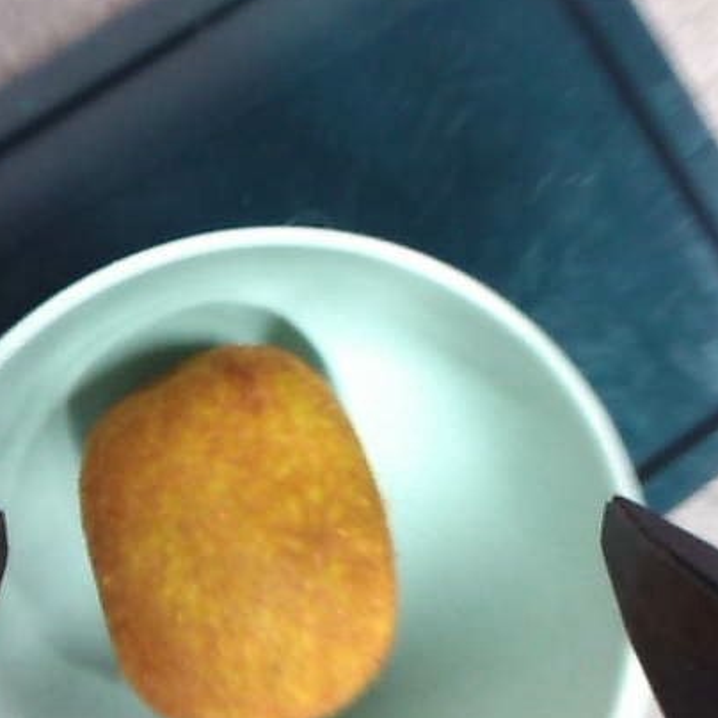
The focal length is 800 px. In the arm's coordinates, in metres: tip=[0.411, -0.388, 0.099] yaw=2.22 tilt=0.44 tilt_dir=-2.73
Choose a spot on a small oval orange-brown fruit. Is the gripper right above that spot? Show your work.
Small oval orange-brown fruit: pixel (239, 542)
Spot straight below the gripper: (304, 509)
Offset right in the picture ≈ -0.011 m
Offset up in the picture ≈ -0.005 m
Picture right, in the arm's axes = (cos(yaw), sin(yaw)) = (cos(2.22), sin(2.22)) = (-0.605, 0.797)
Picture up, in the arm's axes = (-sin(yaw), cos(yaw)) = (-0.797, -0.605)
Move = offset right × picture right + offset up × picture up = -0.011 × (-0.605, 0.797) + (-0.005) × (-0.797, -0.605) = (0.011, -0.006) m
New position = tip + move = (0.411, -0.388) + (0.011, -0.006) = (0.422, -0.394) m
Length of the move = √(0.011² + (-0.006)²) = 0.013 m
Lined up (within 0.02 m)? 0.013 < 0.02, so yes
